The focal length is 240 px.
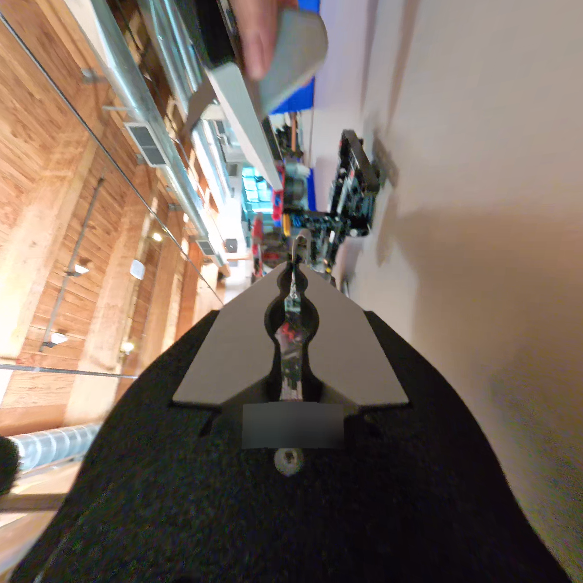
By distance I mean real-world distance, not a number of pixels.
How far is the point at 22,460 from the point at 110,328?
5.932ft

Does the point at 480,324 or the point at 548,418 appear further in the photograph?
the point at 480,324

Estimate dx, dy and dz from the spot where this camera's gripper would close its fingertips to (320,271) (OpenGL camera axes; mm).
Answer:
(26, 3, -66)

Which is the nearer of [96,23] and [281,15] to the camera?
[281,15]

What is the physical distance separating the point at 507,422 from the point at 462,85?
10.9 cm

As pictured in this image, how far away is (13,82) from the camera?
241.2cm

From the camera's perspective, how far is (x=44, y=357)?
2.648 meters

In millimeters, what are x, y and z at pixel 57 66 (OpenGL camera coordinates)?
(-2757, 2653, -2882)

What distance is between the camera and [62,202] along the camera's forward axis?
252.6 cm

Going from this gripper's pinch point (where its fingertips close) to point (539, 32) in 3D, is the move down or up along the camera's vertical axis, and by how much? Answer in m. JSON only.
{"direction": "up", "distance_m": 0.047}

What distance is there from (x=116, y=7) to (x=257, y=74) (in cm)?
572.6

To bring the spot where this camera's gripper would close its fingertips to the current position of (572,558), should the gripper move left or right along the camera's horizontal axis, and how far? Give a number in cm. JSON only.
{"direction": "right", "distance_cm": 6.3}

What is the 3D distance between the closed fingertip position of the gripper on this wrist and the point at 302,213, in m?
0.059

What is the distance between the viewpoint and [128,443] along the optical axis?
0.056m

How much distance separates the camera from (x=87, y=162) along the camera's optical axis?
2846 millimetres

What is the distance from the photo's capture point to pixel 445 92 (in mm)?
92

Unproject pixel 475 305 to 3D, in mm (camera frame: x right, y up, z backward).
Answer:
(61, -5, -80)

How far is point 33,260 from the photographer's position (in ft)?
7.411

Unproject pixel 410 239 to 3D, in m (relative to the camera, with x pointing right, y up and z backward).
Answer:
(0.059, 0.026, -0.122)

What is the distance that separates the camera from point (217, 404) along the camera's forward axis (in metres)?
0.064

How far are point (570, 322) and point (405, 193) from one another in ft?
0.302

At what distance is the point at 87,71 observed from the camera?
126.25 inches

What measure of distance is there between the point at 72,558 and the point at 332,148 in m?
0.371

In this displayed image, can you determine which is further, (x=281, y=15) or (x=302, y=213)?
(x=302, y=213)

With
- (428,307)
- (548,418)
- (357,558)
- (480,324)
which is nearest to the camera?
(357,558)

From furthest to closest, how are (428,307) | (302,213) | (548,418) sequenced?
(302,213)
(428,307)
(548,418)
